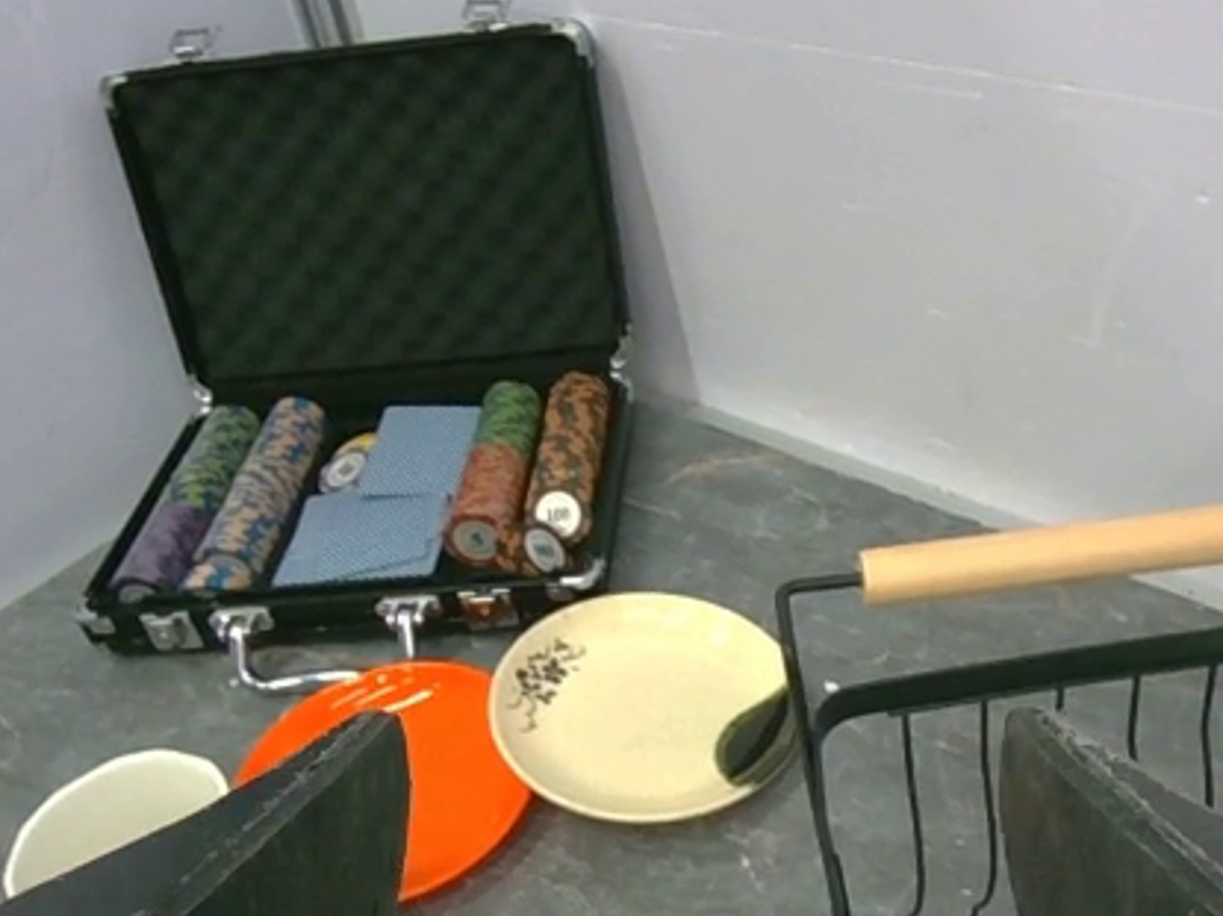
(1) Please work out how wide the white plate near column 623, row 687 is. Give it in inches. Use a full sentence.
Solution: The white plate near column 623, row 687 is roughly 5.3 inches across.
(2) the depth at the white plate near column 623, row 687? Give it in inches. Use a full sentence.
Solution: The white plate near column 623, row 687 appears at a camera distance of 25.3 inches.
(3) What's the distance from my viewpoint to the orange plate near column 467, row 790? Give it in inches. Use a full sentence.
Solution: In camera coordinates, the orange plate near column 467, row 790 has a depth of 23.9 inches.
